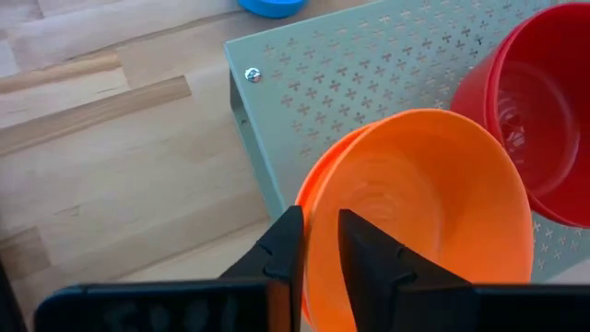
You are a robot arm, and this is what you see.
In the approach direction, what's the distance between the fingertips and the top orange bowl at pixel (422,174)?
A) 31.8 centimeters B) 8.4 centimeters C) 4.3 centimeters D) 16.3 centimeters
C)
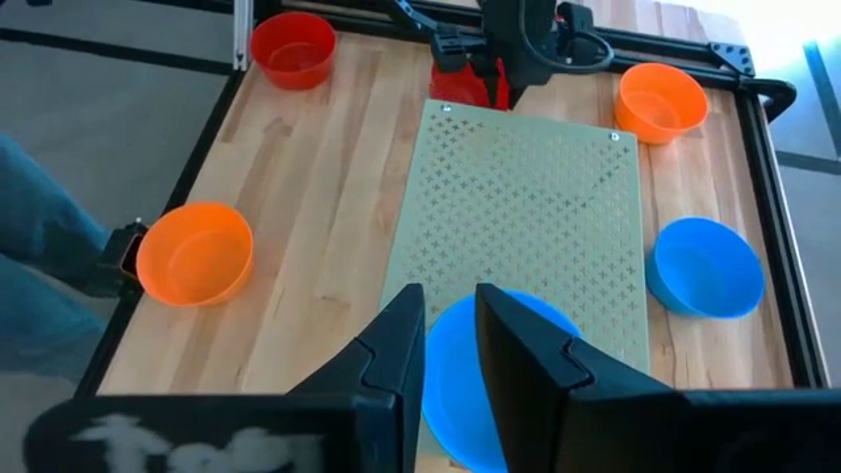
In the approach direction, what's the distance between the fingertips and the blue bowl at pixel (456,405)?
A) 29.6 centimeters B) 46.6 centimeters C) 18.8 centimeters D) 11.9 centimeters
D)
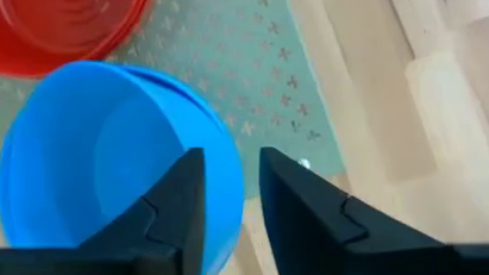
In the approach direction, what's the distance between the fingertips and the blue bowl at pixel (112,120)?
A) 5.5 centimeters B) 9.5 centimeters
B)
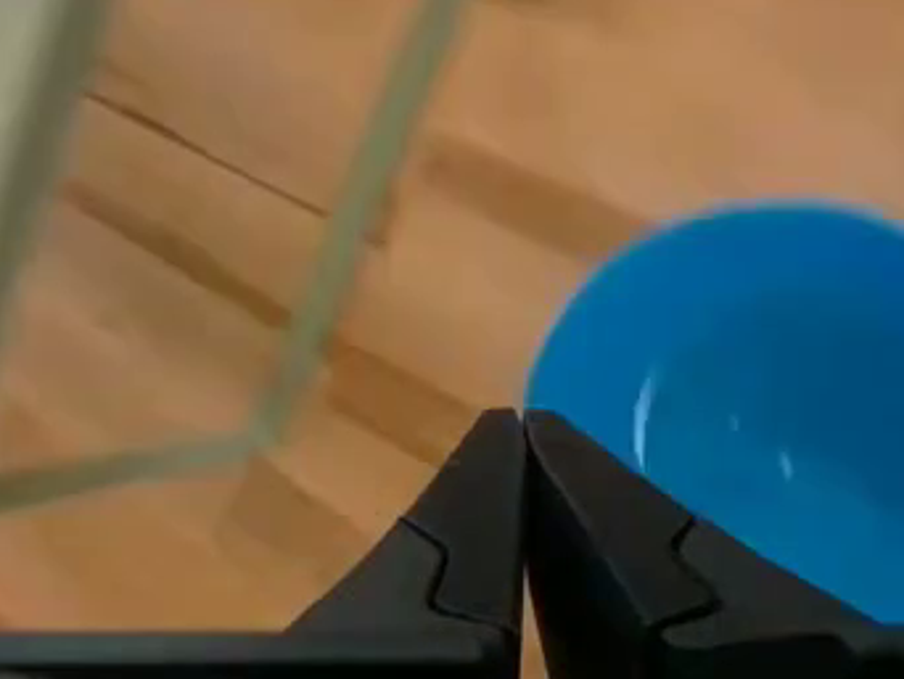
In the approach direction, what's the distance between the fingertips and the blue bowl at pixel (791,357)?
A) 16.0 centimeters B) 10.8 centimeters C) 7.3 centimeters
B)
